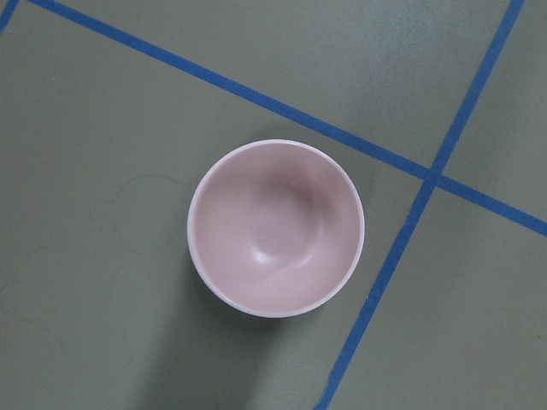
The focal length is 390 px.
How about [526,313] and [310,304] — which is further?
[526,313]

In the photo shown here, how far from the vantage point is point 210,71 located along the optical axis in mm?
335

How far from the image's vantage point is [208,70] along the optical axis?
33.5 centimetres

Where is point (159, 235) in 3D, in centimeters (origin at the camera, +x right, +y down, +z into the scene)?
(-9.6, 2.7, 33.0)

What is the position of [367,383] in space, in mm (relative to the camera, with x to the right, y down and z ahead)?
(74, 143, 313)

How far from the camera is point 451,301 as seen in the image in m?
0.313

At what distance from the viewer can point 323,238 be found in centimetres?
30.9

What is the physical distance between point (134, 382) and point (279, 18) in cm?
32.6

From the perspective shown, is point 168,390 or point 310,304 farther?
point 168,390

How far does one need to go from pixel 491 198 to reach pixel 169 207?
0.858 feet

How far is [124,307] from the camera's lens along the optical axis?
32.7cm

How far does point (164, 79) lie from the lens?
33.7 cm

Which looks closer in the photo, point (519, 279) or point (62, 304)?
point (519, 279)

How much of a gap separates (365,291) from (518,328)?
12.1cm

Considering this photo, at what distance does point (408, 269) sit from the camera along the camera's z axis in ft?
1.038

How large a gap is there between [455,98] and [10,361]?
0.429 metres

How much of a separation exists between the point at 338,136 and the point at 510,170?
14.0 centimetres

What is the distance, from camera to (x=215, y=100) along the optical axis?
333 mm

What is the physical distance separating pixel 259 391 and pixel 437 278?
169 mm

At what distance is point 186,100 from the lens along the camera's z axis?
335mm

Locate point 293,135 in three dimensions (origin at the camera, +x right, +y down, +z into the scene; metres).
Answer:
(0.017, -0.057, 0.328)
